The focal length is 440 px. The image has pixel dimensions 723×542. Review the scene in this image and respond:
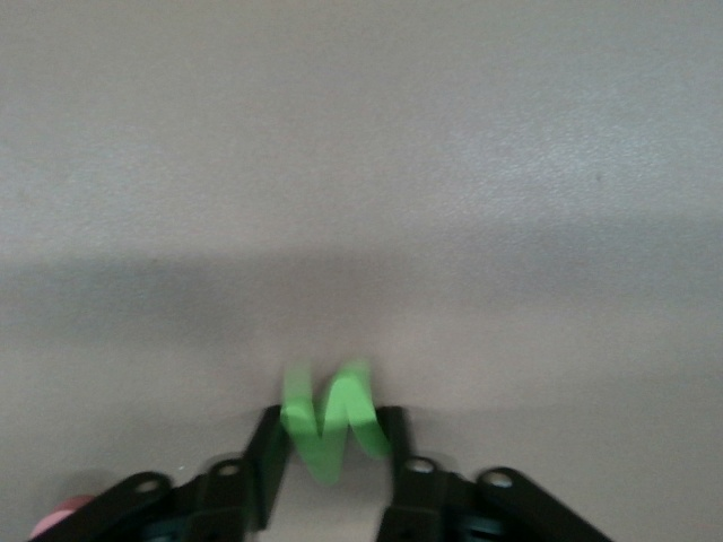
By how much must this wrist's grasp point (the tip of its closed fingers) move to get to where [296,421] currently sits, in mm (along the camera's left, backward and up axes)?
(12, 19, 10)

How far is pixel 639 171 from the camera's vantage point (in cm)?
15.0

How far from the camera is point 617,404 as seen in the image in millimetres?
157

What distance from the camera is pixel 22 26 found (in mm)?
145

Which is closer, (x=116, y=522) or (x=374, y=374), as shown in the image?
(x=116, y=522)

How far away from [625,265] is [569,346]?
3.4cm

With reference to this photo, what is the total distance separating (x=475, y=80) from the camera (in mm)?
147

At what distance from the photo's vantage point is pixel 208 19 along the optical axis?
0.145 m

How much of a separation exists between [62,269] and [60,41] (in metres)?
0.077

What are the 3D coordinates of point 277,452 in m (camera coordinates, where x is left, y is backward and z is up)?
(0.028, -0.141, -0.058)

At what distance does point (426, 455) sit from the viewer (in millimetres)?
158

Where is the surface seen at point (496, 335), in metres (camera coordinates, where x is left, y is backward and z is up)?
(-0.047, -0.155, -0.022)

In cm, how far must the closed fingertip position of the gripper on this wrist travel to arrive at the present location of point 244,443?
3.3

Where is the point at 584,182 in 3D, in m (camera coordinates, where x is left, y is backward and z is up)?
(-0.076, -0.150, 0.031)

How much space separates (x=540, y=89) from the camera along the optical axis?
14.7cm

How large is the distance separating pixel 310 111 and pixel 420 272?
67 mm

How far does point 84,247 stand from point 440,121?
0.428ft

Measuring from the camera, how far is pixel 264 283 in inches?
6.01

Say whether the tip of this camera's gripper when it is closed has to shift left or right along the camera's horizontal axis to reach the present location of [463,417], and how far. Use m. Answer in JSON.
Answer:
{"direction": "right", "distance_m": 0.047}

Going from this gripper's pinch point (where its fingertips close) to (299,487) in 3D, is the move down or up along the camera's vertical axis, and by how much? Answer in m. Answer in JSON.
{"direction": "down", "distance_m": 0.019}

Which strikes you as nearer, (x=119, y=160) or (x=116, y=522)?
(x=116, y=522)

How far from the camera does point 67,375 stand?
15.5 cm

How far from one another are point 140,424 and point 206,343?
0.127 feet

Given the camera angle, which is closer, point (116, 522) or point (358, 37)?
point (116, 522)

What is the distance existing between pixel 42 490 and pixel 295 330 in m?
0.111
